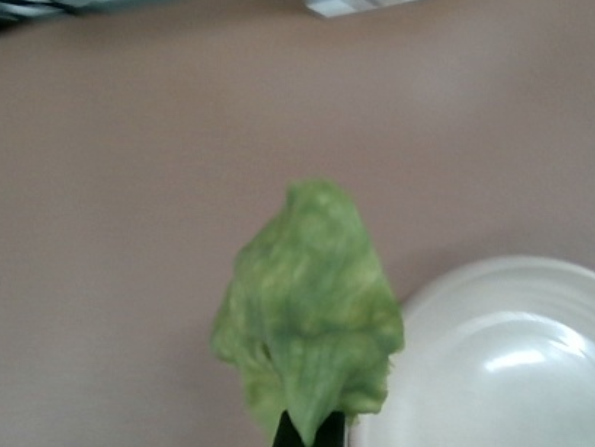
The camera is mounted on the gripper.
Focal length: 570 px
Q: Measure the width of the lettuce from the image. Answer in millimetres. Roughly is fine.
A: Around 51 mm
Q: As seen in the photo, which lies farther from the camera: the lettuce or the bare beige plate?
A: The bare beige plate
